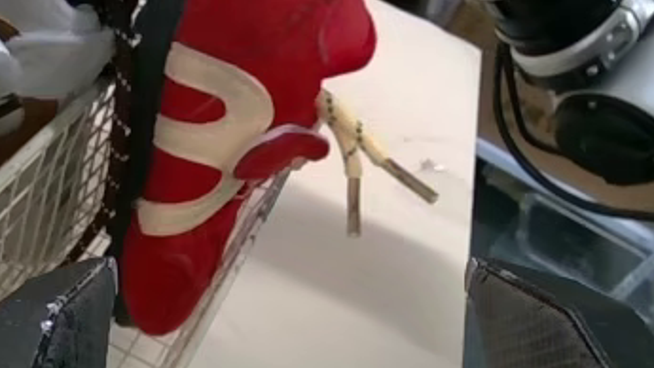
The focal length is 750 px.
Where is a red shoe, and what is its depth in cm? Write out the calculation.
Position in the image: (270, 19)
Opposite edges: (135, 87), (327, 147)
Apparent span = √((327 - 135)² + (147 - 87)²) = 201 px
Actual span ≈ 5.6 cm
Distance from the camera = focal length · actual span / apparent span = 750 · 5.6 / 201 = 20.9 cm
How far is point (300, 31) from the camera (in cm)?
19.4
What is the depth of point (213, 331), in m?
0.38
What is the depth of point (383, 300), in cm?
43.9
